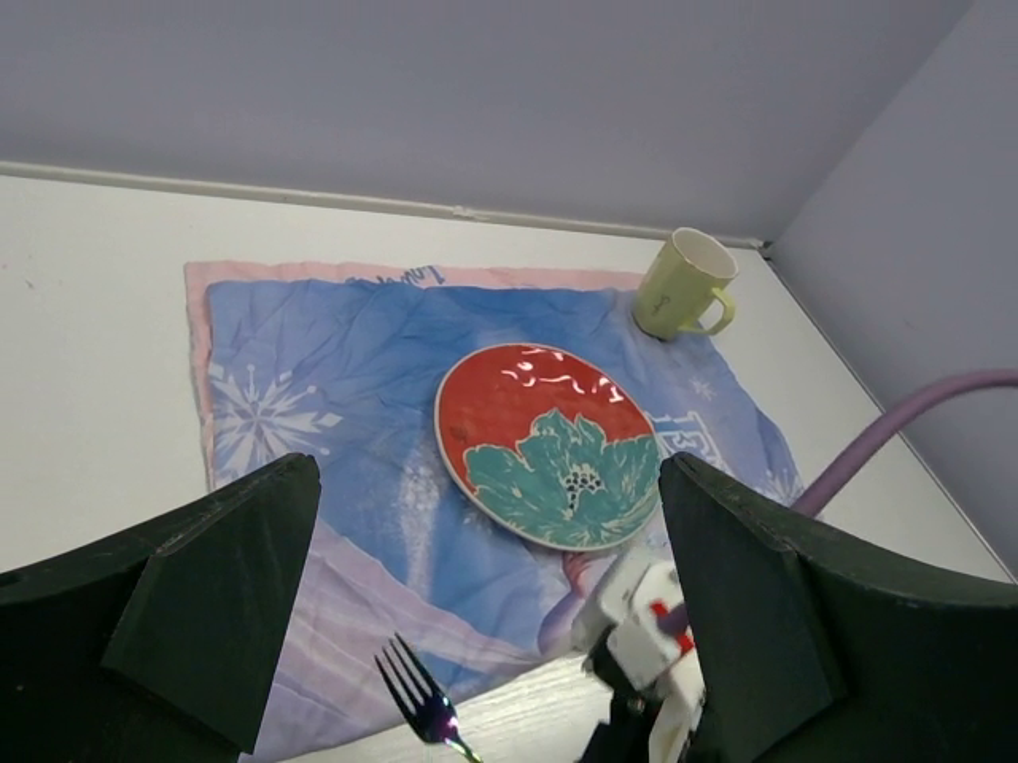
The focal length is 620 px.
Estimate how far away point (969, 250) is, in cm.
76.4
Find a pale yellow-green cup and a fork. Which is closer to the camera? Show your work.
Pale yellow-green cup: pixel (687, 278), depth ≈ 65.6 cm
Fork: pixel (430, 714), depth ≈ 38.8 cm
Compare the depths: 38.8 < 65.6
Closer: fork
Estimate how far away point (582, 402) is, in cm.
60.3
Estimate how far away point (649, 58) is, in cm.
68.4
